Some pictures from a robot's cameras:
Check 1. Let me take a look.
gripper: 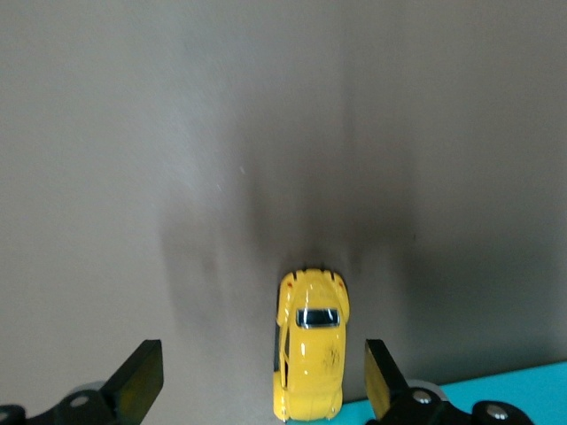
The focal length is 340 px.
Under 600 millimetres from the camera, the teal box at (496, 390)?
Yes
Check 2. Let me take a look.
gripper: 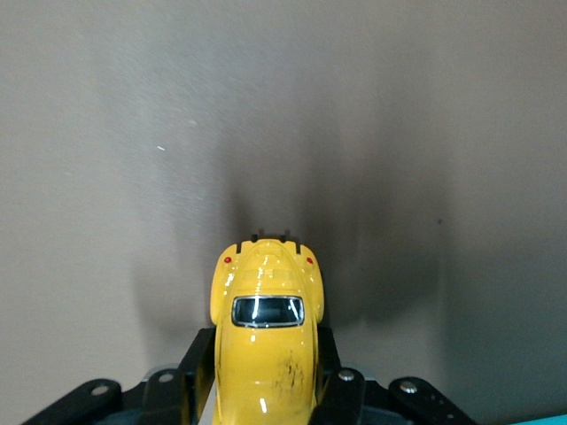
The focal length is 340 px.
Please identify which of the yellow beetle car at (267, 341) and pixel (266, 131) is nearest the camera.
It's the yellow beetle car at (267, 341).
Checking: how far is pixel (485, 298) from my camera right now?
The depth is 178 millimetres.
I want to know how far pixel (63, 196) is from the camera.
I'd say 151 millimetres.
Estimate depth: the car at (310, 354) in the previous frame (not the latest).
The depth is 210 millimetres.
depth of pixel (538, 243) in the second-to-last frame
I'd estimate 246 millimetres.
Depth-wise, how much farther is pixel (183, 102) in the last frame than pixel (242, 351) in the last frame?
My estimate is 23 millimetres.
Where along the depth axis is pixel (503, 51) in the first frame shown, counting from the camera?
That's 217 millimetres.
